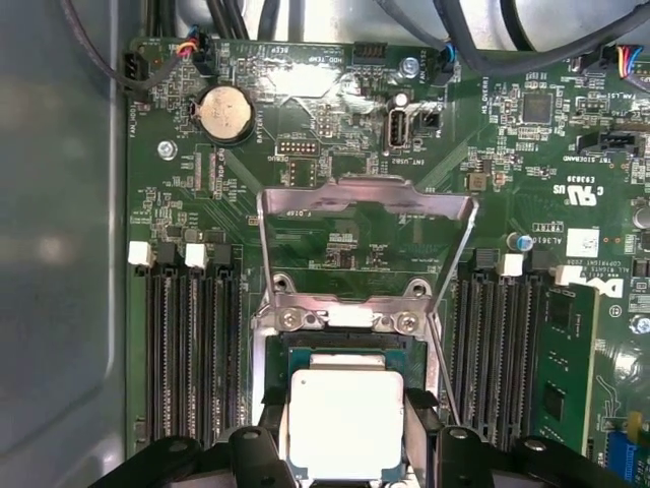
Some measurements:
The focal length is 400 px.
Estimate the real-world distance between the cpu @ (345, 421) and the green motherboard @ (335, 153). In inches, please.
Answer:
Approximately 4 inches.
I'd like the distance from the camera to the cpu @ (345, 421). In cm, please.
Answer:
Approximately 15 centimetres.
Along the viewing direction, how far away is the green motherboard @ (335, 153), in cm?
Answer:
Approximately 16 centimetres.
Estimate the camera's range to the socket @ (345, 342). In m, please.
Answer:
Approximately 0.16 metres.
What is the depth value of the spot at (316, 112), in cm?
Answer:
Approximately 16 centimetres.
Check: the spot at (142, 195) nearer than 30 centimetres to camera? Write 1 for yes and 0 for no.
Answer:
1
